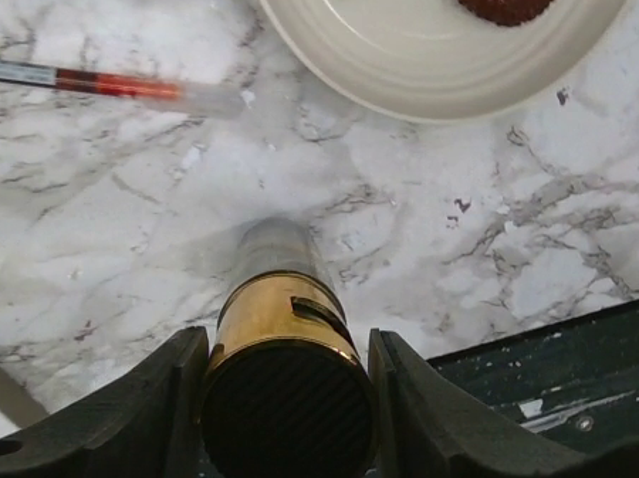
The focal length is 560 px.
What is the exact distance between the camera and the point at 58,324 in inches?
11.63

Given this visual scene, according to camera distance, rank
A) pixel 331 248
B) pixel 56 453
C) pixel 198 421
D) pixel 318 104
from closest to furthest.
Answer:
pixel 56 453 → pixel 198 421 → pixel 318 104 → pixel 331 248

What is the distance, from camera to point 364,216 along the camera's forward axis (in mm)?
309

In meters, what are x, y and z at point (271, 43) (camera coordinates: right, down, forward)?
(-0.023, -0.095, 0.275)

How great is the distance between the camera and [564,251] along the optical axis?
34.0 cm

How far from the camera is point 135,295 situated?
299 mm

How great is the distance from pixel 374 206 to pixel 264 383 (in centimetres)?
19.7

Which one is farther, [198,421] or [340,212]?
[340,212]

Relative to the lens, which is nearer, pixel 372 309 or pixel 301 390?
pixel 301 390

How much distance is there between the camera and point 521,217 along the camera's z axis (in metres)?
0.33

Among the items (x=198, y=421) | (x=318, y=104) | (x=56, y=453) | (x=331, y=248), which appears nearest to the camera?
(x=56, y=453)

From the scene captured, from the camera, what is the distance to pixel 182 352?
119 millimetres

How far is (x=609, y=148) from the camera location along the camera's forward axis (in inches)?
12.77

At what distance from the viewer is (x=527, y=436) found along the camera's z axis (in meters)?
0.08

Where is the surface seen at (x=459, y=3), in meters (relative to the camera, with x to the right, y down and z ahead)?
(0.068, -0.115, 0.279)

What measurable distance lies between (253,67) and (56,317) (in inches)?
6.58

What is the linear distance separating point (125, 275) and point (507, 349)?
0.775 feet

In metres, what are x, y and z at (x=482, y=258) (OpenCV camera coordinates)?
(0.096, 0.012, 0.331)

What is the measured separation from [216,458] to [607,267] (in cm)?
30.5

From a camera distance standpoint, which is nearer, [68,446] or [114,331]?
[68,446]

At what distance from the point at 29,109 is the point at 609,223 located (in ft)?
1.07

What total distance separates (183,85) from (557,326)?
268mm

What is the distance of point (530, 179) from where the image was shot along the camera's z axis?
321 mm
